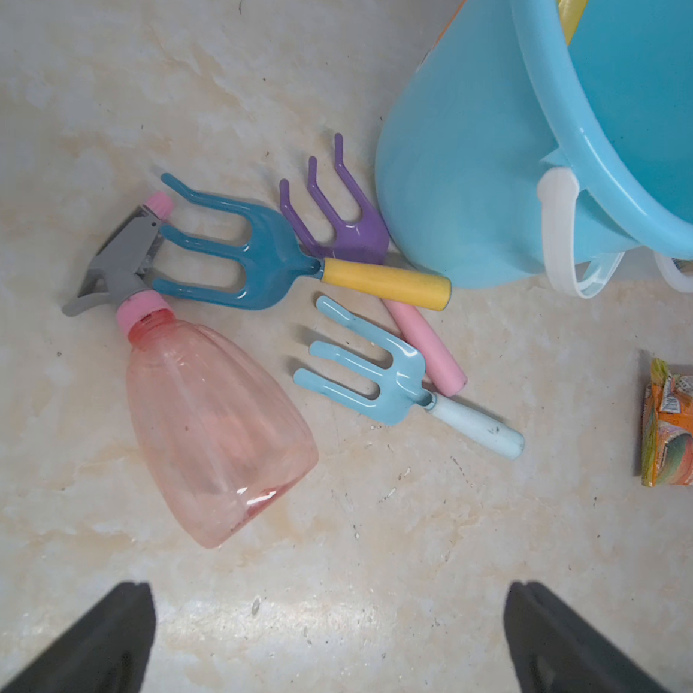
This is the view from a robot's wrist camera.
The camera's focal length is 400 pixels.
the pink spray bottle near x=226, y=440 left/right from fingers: left: 4.5 centimetres
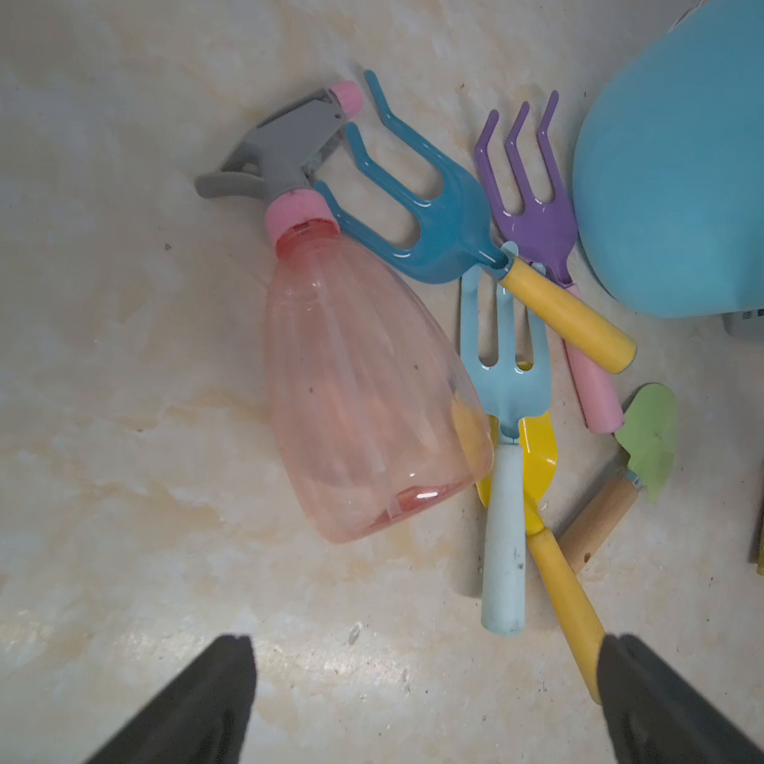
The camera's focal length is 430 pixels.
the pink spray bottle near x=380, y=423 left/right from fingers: left: 1.1 centimetres
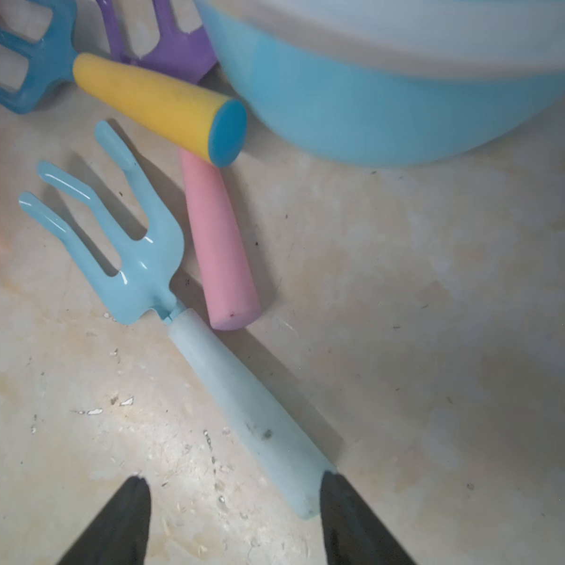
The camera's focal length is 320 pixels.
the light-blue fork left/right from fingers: left: 5.4 centimetres
